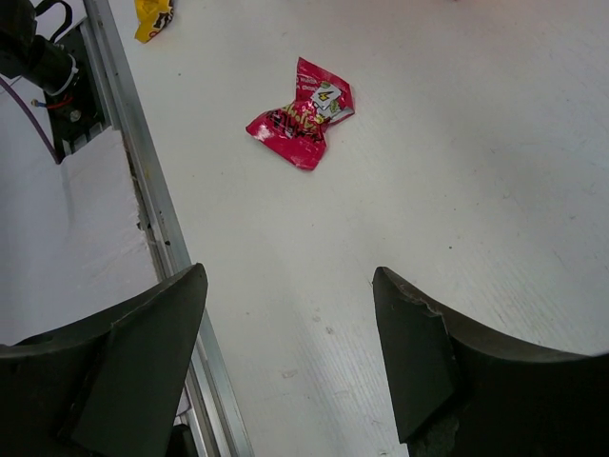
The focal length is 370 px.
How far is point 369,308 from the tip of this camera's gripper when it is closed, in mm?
178

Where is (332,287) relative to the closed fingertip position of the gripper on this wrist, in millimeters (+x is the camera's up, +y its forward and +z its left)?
(-30, 178, -31)

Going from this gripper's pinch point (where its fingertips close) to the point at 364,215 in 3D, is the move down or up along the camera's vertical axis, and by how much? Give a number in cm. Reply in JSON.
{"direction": "up", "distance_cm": 3.3}

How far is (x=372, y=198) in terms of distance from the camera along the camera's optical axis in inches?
13.16

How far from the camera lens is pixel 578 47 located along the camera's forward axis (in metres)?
0.302

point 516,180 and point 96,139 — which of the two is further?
point 96,139

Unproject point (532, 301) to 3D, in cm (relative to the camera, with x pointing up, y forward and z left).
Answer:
(-4.9, 26.9, -16.6)

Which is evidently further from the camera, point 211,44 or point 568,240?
point 211,44

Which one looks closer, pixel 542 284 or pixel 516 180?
pixel 542 284

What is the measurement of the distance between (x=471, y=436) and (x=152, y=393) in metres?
0.077

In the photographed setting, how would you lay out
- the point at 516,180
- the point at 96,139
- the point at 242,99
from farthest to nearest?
1. the point at 96,139
2. the point at 242,99
3. the point at 516,180

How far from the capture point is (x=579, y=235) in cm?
26.8

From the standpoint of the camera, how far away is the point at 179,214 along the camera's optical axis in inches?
16.28

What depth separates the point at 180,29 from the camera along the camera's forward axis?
49.4cm

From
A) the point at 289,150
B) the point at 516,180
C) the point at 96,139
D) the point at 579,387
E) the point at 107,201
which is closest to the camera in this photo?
the point at 579,387

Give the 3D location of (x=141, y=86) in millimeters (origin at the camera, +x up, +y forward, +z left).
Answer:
(198, 493, 218)

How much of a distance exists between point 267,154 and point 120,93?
0.281 meters

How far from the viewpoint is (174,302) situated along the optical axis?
0.369 feet

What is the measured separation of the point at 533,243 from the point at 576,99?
0.402 ft

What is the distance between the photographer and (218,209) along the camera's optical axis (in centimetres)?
39.4

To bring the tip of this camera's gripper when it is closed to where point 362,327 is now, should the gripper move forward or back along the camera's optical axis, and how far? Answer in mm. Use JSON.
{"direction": "forward", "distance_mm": 160}

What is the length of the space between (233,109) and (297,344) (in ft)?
0.873

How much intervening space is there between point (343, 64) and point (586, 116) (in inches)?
8.65

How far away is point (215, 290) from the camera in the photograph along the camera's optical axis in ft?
1.215

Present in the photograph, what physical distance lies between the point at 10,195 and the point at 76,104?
175 millimetres

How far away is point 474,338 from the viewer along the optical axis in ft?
0.257

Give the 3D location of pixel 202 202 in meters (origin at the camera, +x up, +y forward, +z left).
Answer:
(0.035, 0.405, 0.112)
